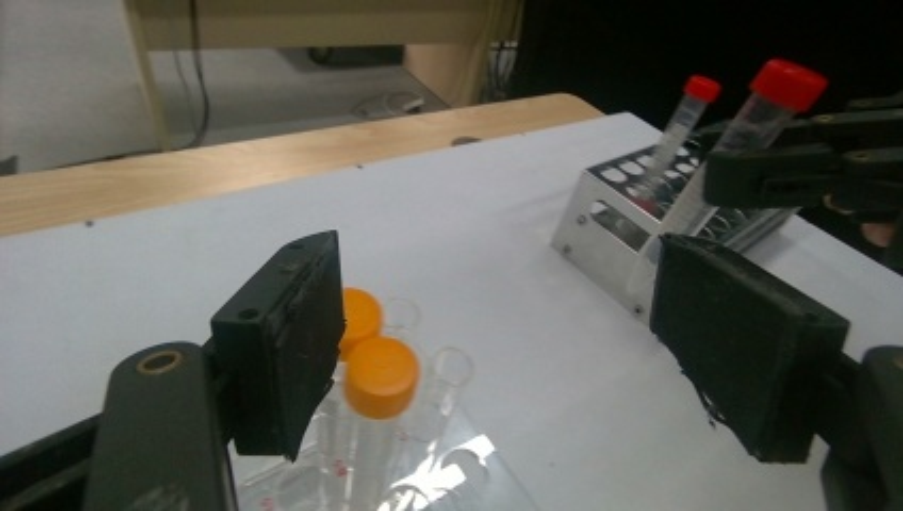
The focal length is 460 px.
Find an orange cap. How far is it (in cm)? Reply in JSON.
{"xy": [384, 367], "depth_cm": 12.7}
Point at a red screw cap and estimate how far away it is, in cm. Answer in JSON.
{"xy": [789, 84], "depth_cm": 16.2}
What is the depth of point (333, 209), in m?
0.361
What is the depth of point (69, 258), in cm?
28.0
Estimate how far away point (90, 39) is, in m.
1.972
